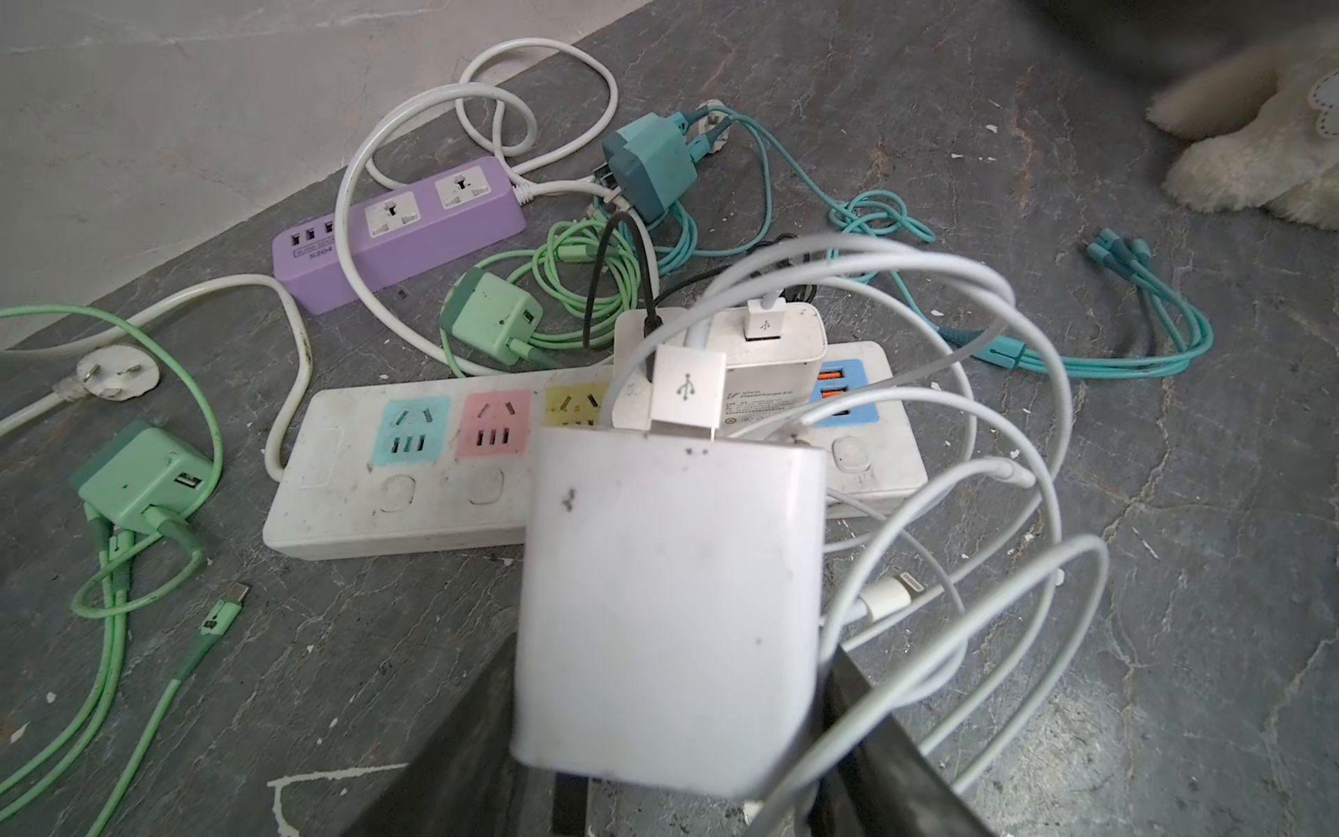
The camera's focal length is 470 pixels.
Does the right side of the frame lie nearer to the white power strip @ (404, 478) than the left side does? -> No
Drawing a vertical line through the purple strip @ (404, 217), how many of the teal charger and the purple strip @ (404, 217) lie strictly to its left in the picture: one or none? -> None
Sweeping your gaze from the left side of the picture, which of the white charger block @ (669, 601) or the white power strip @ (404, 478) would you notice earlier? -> The white power strip
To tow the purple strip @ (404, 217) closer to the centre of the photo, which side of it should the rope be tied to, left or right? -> Right
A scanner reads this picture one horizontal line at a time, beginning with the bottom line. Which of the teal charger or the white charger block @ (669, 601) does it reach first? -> The white charger block
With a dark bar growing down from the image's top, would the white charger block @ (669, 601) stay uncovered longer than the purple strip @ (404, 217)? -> Yes
